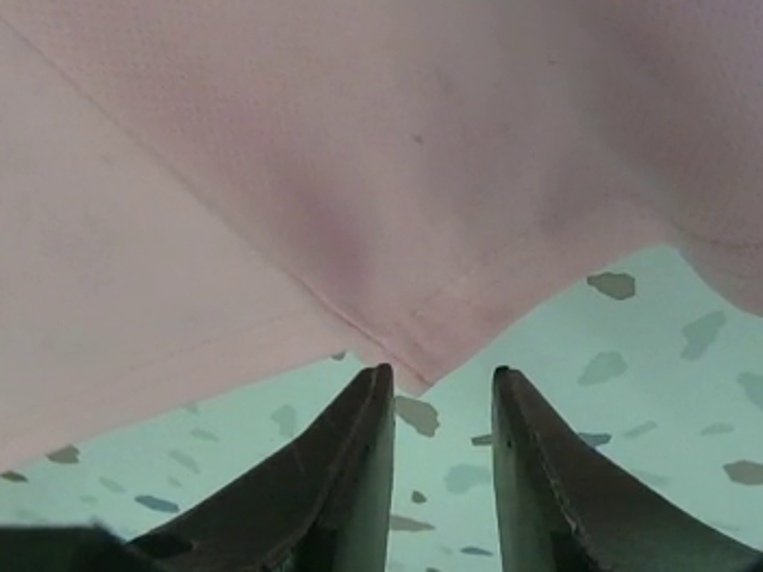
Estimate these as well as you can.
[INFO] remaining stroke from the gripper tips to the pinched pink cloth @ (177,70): 4.2 cm
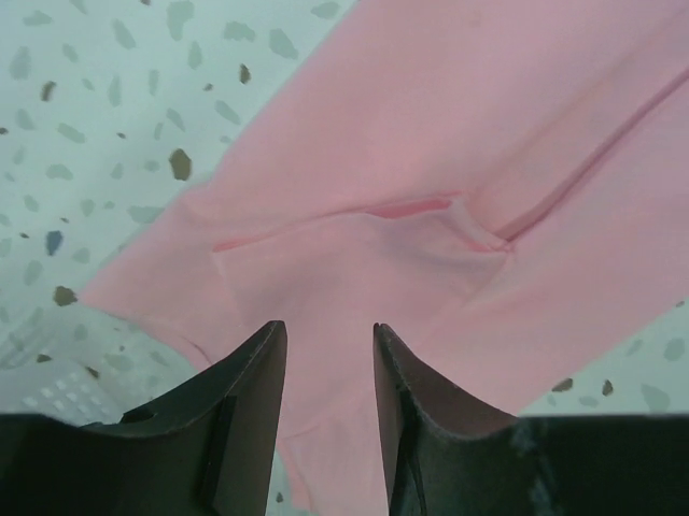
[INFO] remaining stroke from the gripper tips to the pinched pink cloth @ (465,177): 10.9 cm
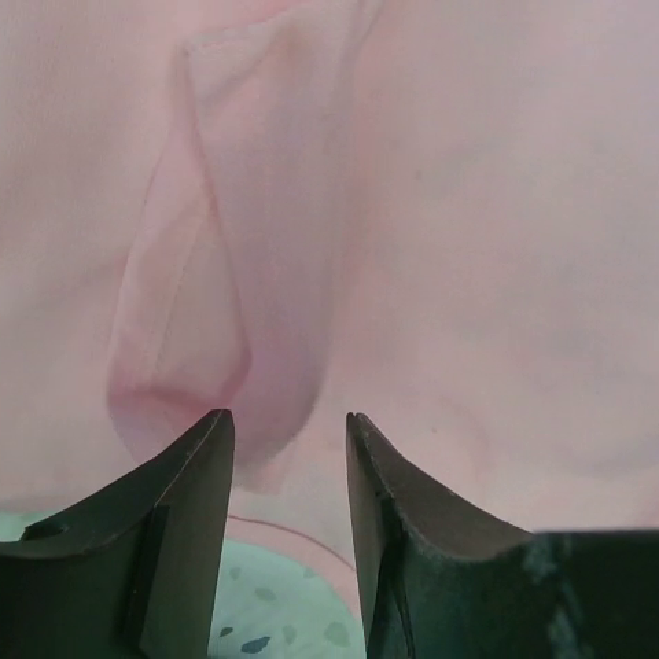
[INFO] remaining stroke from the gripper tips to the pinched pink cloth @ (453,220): 7.1 cm
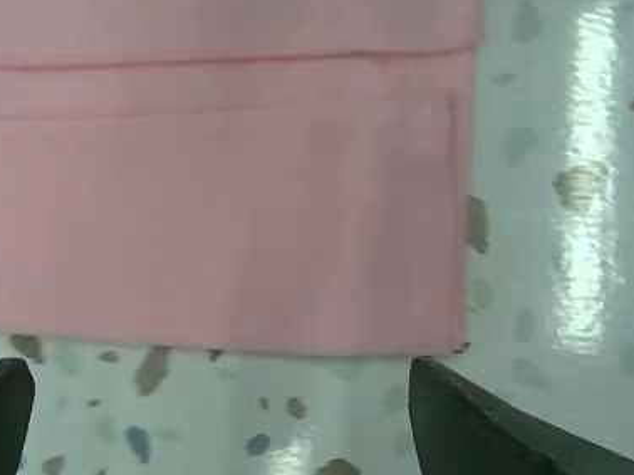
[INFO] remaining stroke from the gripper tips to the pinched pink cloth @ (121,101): 15.8 cm
